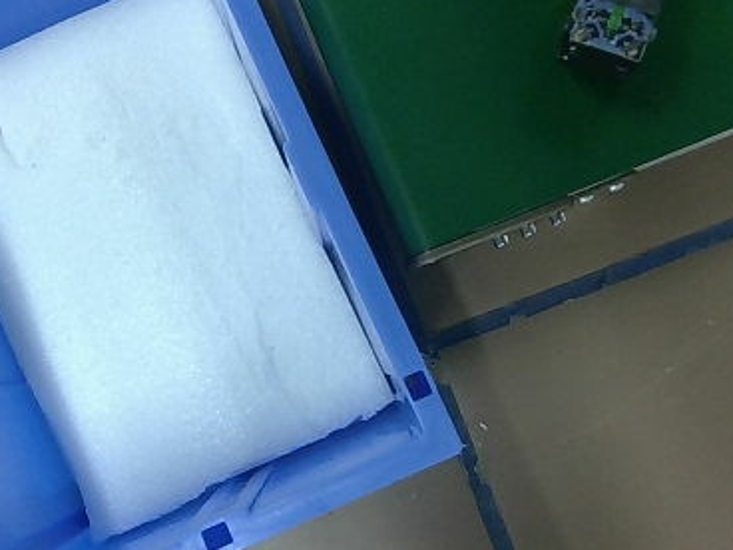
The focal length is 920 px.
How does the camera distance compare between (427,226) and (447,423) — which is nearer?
(447,423)

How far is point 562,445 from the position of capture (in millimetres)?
495

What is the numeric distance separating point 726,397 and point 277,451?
23.6cm

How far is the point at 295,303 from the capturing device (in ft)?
1.504

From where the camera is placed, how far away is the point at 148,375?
17.84 inches

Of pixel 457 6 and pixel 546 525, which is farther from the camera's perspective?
pixel 546 525

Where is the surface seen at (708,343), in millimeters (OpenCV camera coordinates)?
(178, 36, 501)

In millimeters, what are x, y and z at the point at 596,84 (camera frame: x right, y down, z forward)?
(107, -89, 437)

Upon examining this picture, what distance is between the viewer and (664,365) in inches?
19.67

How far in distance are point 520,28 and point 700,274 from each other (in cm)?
16.8

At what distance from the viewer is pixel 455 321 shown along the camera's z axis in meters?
0.498

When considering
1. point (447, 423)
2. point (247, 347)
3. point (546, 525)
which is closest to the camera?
point (447, 423)

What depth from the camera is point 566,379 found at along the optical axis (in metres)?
0.498

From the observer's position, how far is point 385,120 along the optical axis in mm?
432

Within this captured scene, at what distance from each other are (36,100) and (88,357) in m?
0.138

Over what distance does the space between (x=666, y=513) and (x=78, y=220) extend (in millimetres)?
338

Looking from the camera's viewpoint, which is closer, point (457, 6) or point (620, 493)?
point (457, 6)

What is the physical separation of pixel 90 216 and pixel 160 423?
0.111 m

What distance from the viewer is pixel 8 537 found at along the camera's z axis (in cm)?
37.9

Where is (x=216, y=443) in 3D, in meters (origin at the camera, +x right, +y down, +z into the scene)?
(-0.074, 0.083, 0.451)

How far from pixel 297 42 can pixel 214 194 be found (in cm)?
10.3

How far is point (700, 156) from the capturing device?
509mm

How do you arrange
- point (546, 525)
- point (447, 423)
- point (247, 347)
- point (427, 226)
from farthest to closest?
point (546, 525) → point (247, 347) → point (427, 226) → point (447, 423)
